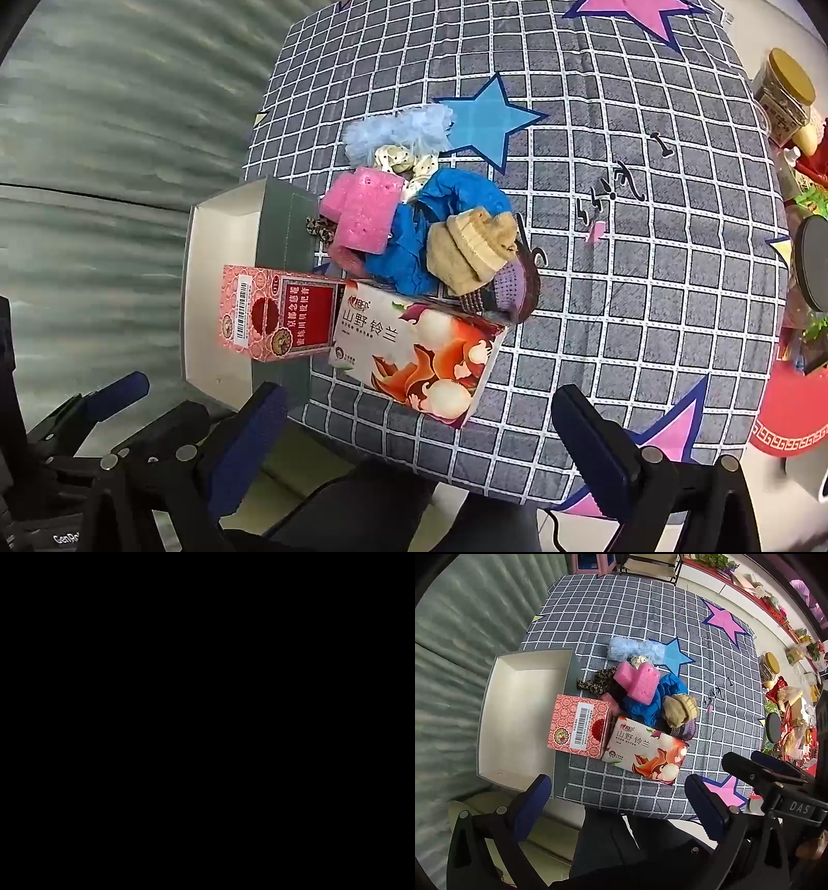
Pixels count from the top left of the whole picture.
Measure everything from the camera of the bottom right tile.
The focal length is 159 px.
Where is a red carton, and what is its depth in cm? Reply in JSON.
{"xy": [580, 730], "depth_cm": 20.2}
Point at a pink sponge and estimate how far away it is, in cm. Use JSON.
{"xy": [639, 681], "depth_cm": 25.5}
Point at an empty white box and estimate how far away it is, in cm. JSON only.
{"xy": [519, 720], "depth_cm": 33.9}
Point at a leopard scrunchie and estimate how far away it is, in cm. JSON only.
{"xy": [597, 680], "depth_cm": 31.8}
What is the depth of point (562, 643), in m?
0.359
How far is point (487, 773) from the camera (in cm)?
26.1
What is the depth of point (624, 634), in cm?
36.3
